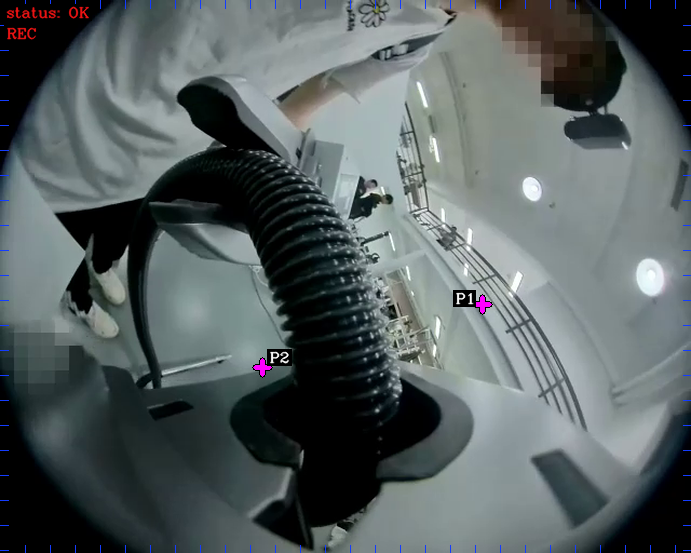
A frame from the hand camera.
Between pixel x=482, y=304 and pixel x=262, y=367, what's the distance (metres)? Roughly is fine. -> 3.5 m
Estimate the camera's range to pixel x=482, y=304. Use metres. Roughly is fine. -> 2.5 m
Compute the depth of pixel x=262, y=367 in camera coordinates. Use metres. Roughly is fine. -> 1.1 m
